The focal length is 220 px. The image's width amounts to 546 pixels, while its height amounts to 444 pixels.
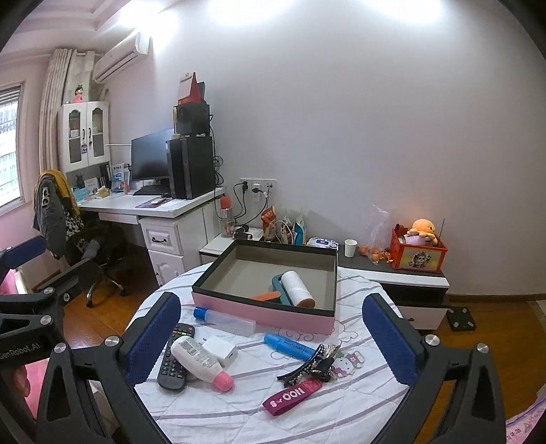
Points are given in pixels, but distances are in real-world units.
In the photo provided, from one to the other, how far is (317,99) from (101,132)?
2.12 metres

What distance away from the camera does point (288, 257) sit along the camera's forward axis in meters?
0.57

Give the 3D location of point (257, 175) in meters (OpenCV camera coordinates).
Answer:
(-0.099, -0.299, 1.375)

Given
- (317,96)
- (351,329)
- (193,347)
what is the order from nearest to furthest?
(193,347), (351,329), (317,96)

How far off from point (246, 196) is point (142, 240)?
140.5 centimetres

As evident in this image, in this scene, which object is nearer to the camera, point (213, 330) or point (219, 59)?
point (213, 330)

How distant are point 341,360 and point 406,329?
0.29 m

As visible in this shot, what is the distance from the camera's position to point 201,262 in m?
1.27

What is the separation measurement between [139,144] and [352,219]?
1648mm

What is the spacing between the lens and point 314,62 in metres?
1.03

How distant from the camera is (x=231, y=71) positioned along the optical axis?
3.883ft

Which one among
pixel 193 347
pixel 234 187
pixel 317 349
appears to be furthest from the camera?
pixel 234 187

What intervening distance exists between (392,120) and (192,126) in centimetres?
114.9

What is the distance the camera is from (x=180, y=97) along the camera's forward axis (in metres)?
1.08

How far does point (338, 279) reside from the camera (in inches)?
19.75

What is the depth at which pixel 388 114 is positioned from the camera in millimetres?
998

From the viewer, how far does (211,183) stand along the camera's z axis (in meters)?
1.37

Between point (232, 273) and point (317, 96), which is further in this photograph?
point (317, 96)

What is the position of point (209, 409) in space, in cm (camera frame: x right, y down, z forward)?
(-8.8, 25.5, 20.6)

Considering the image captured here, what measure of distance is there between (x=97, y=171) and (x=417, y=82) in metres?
2.89

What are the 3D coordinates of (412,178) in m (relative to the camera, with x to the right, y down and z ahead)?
(0.810, -0.264, 1.059)

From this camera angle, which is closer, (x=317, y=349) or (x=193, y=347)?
(x=193, y=347)

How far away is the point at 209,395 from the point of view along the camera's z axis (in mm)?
229
